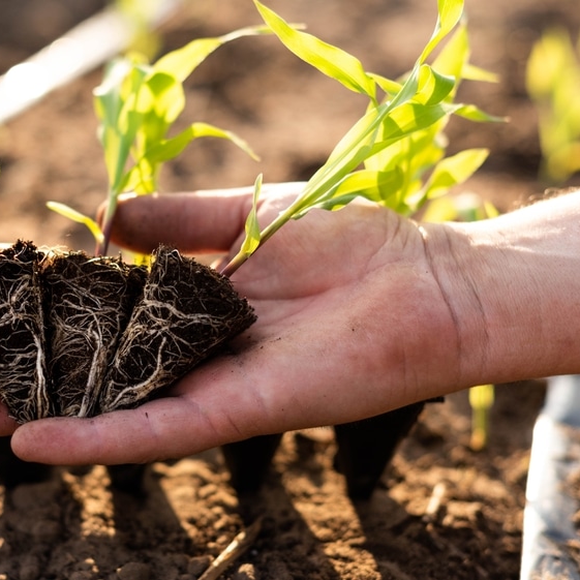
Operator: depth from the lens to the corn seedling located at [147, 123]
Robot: Seen from the camera, the corn seedling located at [147, 123] lies at a depth of 0.398 m.
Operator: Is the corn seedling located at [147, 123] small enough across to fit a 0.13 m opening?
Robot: Yes
